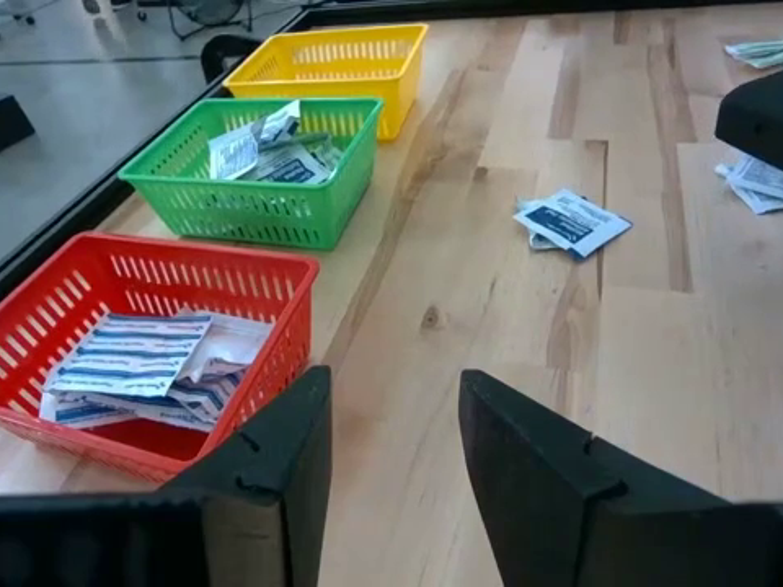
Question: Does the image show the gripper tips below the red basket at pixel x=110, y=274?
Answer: Yes.

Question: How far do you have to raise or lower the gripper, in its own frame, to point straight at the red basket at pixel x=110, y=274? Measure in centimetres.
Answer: 3.5 centimetres down.

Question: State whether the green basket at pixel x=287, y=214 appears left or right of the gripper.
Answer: Left.

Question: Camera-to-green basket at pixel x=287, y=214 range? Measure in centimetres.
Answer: 32.1 centimetres.

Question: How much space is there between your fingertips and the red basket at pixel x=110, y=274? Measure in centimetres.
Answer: 24.5 centimetres.

